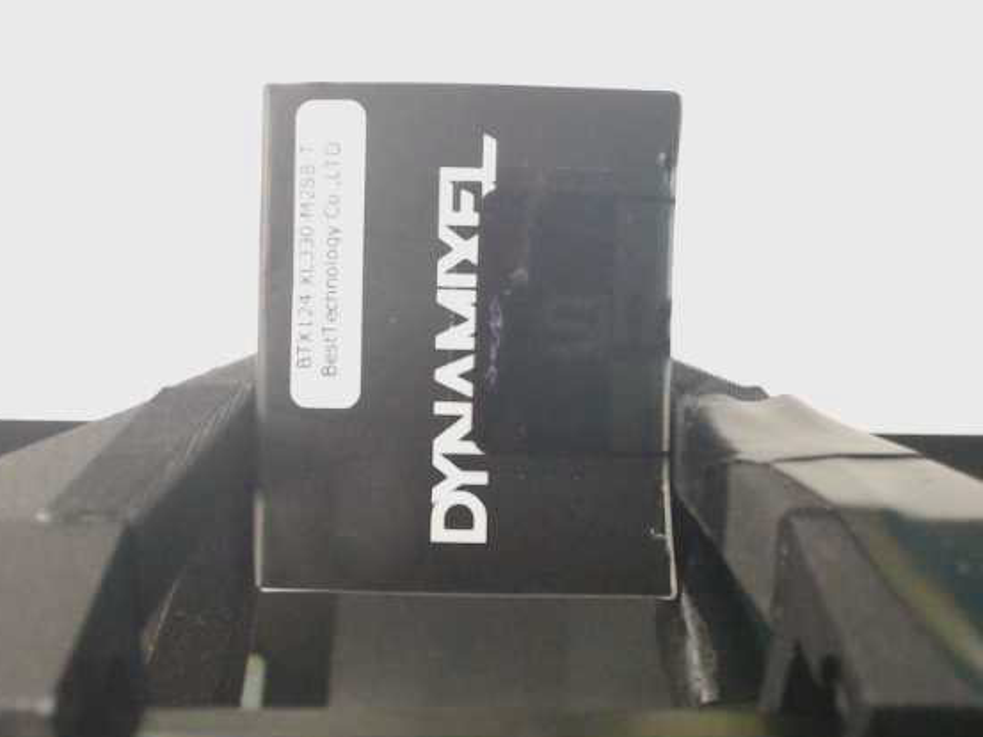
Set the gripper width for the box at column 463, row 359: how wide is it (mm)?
approx. 50 millimeters
